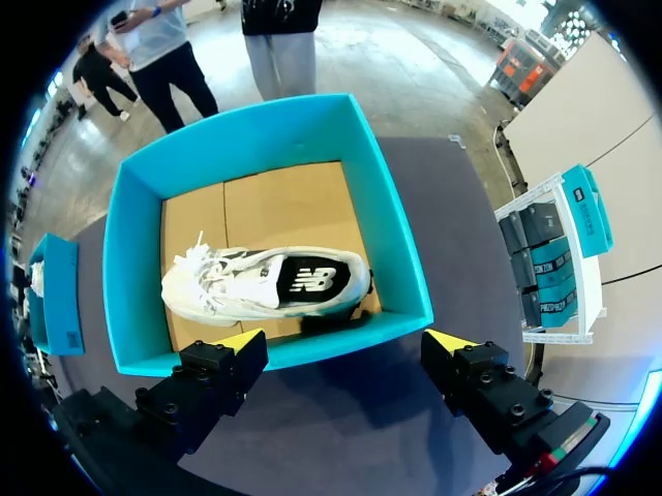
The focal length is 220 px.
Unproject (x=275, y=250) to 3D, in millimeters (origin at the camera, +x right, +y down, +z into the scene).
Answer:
(-70, -4, 212)

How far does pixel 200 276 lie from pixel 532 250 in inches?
52.78

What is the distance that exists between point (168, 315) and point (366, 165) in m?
0.383

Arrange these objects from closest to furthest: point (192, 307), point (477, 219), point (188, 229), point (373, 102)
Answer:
point (192, 307) < point (188, 229) < point (477, 219) < point (373, 102)

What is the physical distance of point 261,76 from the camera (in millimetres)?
803

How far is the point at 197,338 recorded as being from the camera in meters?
0.264

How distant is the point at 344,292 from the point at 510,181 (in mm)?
2115

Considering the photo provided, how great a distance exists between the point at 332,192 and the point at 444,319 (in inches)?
11.12

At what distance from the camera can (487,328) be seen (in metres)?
0.335

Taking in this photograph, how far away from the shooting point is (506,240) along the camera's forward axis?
102.2 centimetres

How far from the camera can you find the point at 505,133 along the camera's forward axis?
1.525m

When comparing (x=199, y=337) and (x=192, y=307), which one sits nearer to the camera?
(x=192, y=307)

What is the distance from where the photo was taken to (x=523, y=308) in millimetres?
930

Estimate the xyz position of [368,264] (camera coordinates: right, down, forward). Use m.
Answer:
(0.035, 0.015, 0.331)

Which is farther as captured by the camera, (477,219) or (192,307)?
(477,219)

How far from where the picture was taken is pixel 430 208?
1.236 feet

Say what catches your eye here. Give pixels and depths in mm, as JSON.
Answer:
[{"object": "white shoe", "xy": [269, 285], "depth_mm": 194}]

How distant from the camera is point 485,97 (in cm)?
188.6
